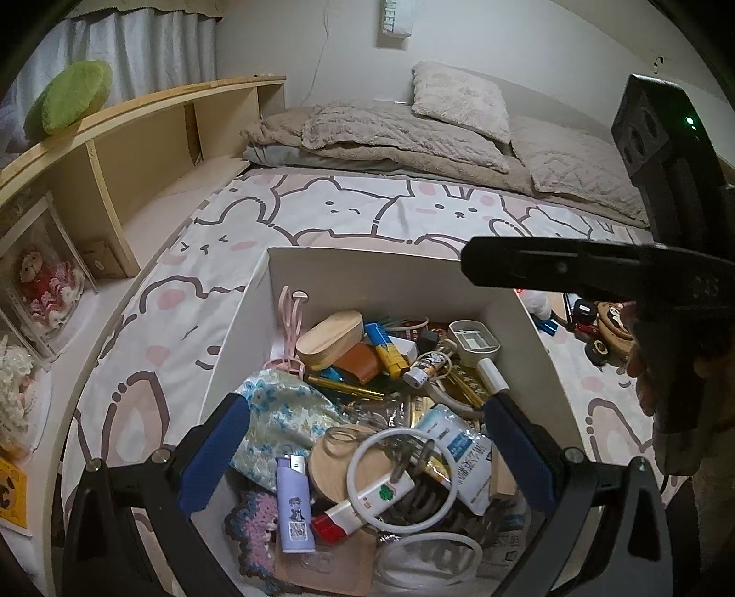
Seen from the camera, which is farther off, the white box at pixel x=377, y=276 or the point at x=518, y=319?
white box at pixel x=377, y=276
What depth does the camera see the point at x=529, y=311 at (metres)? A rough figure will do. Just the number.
0.38
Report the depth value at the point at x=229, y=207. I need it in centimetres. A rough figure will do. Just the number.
56
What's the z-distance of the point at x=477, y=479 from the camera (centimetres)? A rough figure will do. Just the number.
18
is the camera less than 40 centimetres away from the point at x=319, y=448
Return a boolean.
True
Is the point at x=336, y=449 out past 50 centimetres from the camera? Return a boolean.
False
